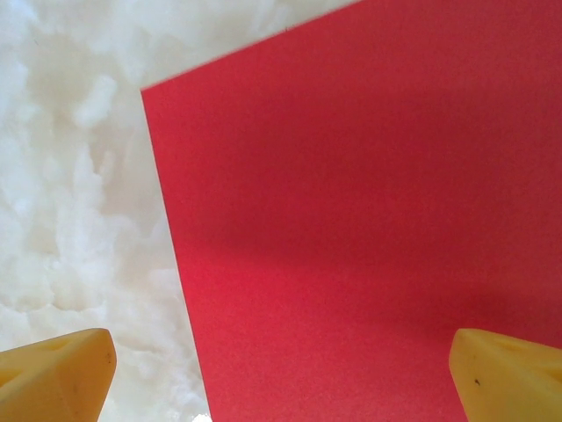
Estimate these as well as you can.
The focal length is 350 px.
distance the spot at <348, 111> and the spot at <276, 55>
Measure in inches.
1.3 in.
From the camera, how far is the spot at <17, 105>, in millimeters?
154 mm.
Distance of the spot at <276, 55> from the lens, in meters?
0.120 m.
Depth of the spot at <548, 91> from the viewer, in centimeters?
9.9 cm.
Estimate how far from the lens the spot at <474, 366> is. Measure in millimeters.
82 mm.
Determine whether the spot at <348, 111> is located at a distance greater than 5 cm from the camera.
Yes.
